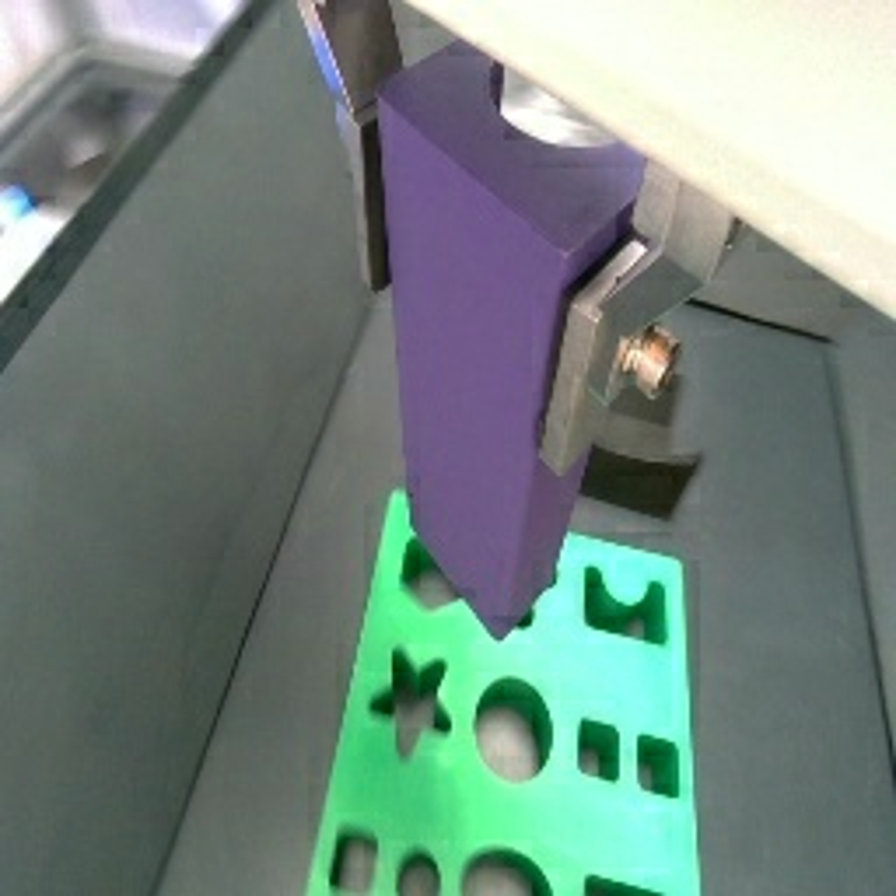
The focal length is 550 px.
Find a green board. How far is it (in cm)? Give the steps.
Location: (600, 666)
Edge pixels: (351, 694), (687, 694)
Apparent size = 687 - 351 = 336 px
Real size ≈ 23.0 cm
Depth = focal length * real size / apparent size = 550 * 23.0 / 336 = 37.6 cm
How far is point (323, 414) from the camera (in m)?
0.520
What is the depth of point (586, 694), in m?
0.373
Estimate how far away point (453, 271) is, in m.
0.140
